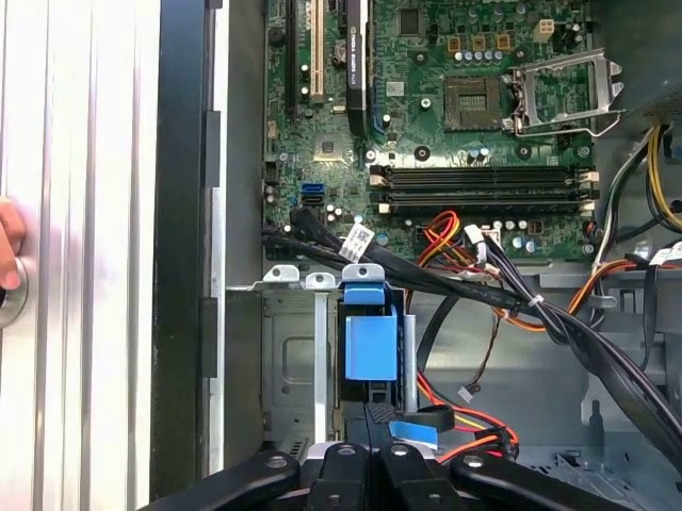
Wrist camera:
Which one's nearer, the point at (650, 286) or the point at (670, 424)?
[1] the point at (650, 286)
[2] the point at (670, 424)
2
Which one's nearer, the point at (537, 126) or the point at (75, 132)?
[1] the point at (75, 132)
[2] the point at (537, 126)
2
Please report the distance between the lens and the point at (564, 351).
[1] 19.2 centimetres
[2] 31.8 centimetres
2
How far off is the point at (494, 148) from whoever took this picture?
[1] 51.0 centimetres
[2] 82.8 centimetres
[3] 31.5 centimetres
3
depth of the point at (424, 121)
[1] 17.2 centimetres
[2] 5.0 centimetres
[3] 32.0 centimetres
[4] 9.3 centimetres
3
